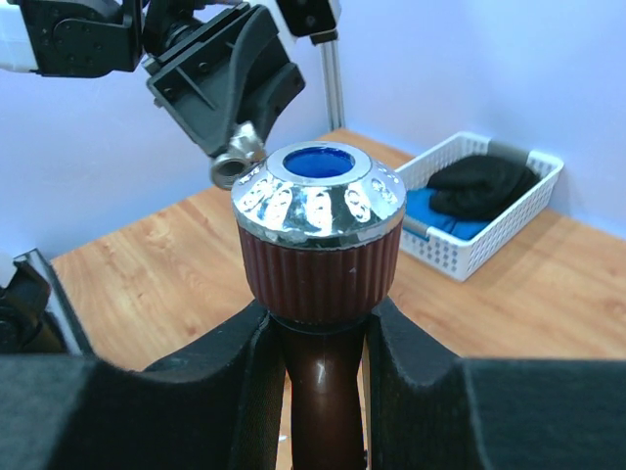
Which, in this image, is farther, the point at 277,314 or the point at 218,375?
the point at 277,314

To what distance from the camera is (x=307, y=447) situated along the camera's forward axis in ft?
0.361

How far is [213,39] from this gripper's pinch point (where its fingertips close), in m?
0.222

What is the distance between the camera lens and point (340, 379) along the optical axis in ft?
0.364

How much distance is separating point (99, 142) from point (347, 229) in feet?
2.730

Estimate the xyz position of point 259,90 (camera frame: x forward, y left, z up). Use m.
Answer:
(0.320, 0.040, 0.109)

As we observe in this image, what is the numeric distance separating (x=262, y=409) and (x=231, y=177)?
19.7 cm

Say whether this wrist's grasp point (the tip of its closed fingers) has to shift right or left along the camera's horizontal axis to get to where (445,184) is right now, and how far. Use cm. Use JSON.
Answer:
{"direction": "right", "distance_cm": 22.3}

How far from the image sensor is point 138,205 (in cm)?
88.7

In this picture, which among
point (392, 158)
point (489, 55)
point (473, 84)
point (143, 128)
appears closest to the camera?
point (489, 55)

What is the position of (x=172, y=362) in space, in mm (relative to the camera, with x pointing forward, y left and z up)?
(77, 25, -23)

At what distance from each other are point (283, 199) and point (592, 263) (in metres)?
0.671

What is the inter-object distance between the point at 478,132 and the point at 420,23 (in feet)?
0.777

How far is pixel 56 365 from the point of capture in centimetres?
3.6

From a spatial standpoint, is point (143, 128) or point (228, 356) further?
point (143, 128)

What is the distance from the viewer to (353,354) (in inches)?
4.41

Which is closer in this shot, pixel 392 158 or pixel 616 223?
pixel 616 223

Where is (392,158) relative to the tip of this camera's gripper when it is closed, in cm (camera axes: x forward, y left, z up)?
(78.9, -17.6, 19.2)

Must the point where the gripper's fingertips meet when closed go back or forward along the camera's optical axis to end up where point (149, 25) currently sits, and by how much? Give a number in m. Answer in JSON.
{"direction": "forward", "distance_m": 0.208}

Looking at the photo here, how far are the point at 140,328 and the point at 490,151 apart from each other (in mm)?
667

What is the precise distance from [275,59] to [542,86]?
1.725ft

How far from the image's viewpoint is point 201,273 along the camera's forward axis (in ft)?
2.310

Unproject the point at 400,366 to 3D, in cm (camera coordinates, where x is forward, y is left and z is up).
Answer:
(7.2, -1.5, -2.3)

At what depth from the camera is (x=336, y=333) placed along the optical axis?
105mm

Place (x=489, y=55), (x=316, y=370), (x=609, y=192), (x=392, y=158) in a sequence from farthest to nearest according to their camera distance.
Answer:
(x=392, y=158) > (x=489, y=55) > (x=609, y=192) > (x=316, y=370)

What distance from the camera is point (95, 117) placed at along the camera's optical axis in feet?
2.543

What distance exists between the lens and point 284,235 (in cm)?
8.4
